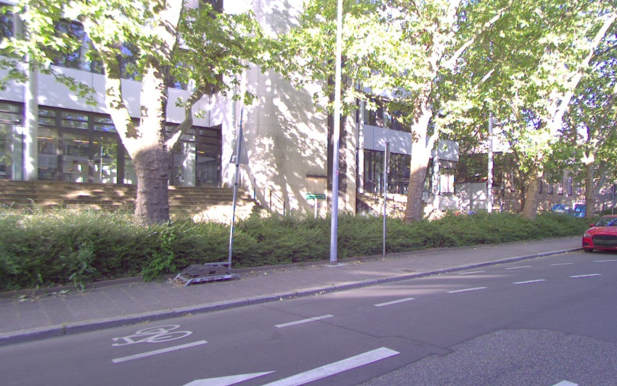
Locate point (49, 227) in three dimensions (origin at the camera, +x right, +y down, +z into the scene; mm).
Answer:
(-4429, 580, 7273)

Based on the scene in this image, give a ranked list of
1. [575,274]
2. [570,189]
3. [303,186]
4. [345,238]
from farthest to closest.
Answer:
[570,189]
[303,186]
[345,238]
[575,274]

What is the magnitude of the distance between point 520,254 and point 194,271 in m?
10.3

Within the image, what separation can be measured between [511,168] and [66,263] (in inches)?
1974

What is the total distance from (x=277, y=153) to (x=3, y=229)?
12926 millimetres

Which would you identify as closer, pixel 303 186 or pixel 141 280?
pixel 141 280

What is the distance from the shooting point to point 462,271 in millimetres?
10176

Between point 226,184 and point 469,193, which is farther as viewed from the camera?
point 469,193

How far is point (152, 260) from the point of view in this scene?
803cm

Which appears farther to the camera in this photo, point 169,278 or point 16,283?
point 169,278

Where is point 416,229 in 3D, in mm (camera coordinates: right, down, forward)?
(3492, 1147, 13227)

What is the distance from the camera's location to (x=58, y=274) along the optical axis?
7.11 m

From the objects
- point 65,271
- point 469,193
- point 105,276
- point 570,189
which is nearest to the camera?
point 65,271

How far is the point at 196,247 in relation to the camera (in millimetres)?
8522

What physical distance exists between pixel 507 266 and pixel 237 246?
7.22 m

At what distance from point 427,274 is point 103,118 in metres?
20.9

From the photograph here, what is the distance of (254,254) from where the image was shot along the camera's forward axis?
9.39 metres

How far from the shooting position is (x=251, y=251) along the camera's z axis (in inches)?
370

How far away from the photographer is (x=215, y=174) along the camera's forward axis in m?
25.0

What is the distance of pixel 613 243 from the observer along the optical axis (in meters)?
14.5

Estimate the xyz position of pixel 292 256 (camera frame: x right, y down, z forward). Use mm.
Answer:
(-382, 1490, 10033)

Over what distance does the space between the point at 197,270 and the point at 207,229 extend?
2239mm

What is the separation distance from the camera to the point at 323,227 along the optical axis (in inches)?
459
